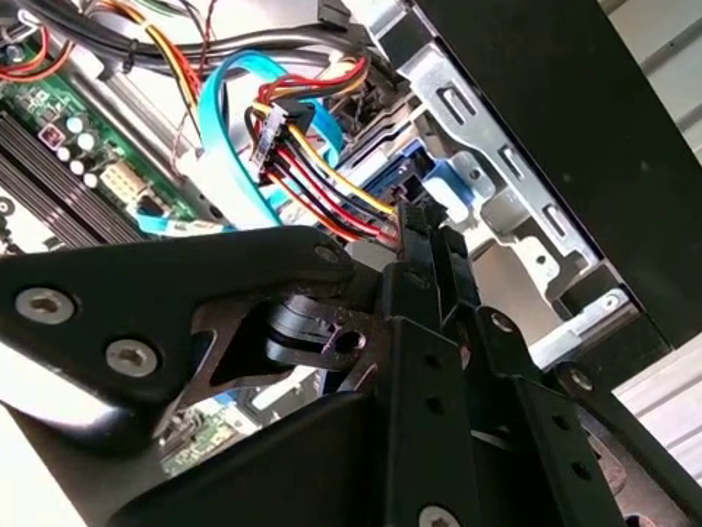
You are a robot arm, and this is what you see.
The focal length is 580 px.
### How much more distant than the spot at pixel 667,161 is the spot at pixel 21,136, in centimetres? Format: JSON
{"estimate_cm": 16.8}

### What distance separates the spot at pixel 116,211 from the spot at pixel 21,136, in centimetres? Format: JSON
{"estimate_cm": 6.1}

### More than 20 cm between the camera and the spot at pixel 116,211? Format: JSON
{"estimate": true}

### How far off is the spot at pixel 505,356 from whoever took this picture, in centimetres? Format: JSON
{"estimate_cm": 11.5}

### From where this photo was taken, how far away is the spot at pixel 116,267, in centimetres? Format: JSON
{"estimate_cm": 8.5}

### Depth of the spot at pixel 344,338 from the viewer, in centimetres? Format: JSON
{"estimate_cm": 11.2}

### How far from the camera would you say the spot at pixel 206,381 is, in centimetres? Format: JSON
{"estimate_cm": 10.4}

